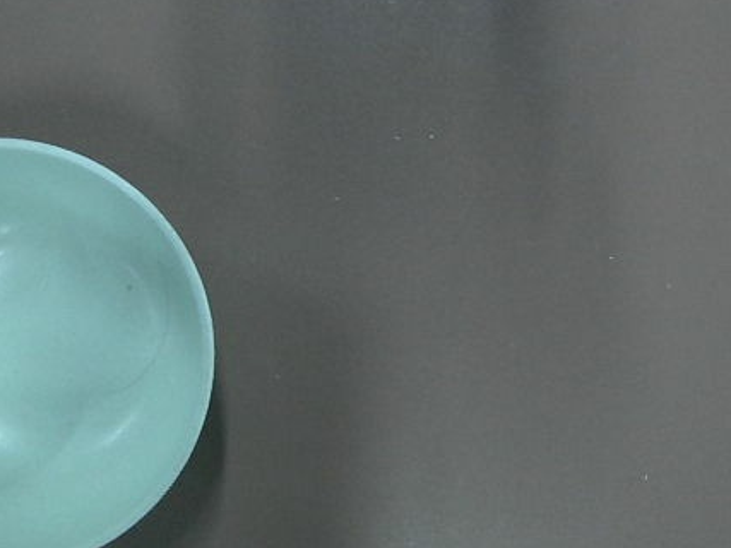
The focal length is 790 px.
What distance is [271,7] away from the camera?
302 mm

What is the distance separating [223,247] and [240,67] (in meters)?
0.069

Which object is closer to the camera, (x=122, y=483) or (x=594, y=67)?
(x=122, y=483)

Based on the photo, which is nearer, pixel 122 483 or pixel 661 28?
pixel 122 483

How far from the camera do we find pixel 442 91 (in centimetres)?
30.1

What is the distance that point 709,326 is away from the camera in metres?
0.300

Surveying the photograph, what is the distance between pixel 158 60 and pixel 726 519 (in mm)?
279

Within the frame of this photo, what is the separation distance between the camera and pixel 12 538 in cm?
25.9

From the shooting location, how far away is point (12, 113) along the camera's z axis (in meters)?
0.303

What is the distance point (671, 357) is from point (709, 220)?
5.4 cm

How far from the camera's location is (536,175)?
0.987ft

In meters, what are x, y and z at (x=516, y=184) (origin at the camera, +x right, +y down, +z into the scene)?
(0.057, -0.034, 0.301)

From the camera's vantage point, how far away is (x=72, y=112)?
303 mm

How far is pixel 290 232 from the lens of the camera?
0.992 ft

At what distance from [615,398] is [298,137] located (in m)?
0.156

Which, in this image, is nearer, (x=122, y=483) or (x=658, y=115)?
(x=122, y=483)

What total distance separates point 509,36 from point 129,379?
0.635 ft

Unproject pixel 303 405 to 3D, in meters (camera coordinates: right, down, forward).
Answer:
(-0.023, 0.050, 0.302)

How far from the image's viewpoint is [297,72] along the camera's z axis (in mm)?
302

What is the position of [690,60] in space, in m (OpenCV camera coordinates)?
(0.124, -0.081, 0.300)

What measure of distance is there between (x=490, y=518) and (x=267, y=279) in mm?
124
